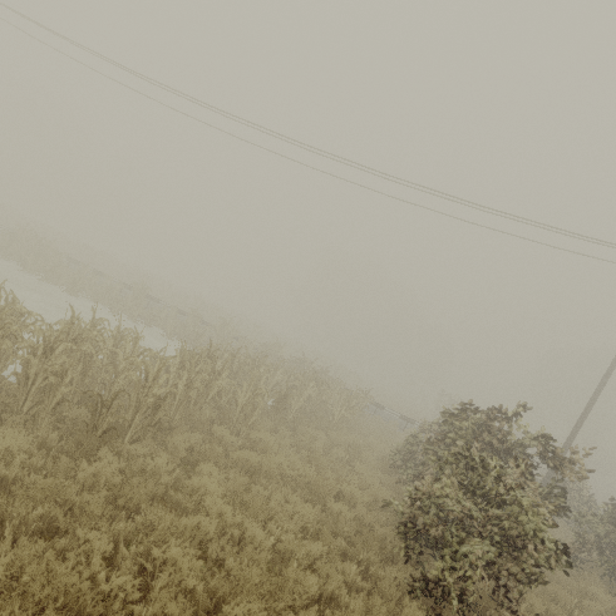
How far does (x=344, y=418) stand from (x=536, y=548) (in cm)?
911

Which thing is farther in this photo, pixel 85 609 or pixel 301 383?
pixel 301 383

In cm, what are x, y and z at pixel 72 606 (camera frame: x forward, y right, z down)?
(337, -216, 275)

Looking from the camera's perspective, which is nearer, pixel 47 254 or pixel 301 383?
pixel 301 383

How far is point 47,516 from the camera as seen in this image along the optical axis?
4333mm

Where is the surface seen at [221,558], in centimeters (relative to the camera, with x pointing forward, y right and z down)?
(505, -116, 337)

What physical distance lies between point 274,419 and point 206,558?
7.26 m

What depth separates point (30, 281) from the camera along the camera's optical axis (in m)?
21.7

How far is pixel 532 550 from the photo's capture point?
6.03 metres

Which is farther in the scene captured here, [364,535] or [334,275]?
[334,275]

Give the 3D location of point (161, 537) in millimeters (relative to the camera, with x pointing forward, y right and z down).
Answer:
(4591, -1790, 2809)

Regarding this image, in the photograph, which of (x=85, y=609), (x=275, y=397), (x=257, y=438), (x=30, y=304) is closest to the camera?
(x=85, y=609)

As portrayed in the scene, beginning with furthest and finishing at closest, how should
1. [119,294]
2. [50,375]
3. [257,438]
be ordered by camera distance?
[119,294] > [257,438] > [50,375]

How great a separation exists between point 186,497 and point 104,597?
2274 mm

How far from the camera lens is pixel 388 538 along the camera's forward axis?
733 cm

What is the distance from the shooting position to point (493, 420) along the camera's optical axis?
29.8 feet
